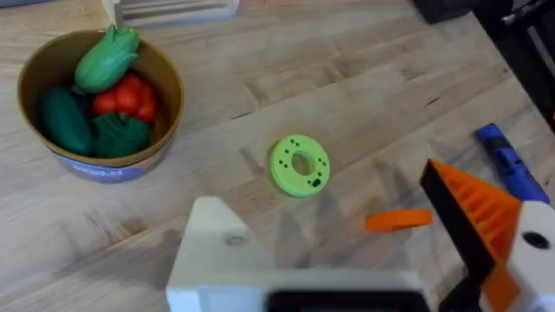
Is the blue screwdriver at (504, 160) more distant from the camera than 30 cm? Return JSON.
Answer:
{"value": true}
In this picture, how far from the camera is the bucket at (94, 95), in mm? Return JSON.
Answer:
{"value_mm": 333}
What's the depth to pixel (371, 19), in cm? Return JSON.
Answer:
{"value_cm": 64}
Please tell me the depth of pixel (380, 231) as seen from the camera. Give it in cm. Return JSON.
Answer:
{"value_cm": 47}
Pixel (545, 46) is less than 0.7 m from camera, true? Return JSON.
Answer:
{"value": false}
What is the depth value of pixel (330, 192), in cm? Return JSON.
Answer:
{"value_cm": 47}
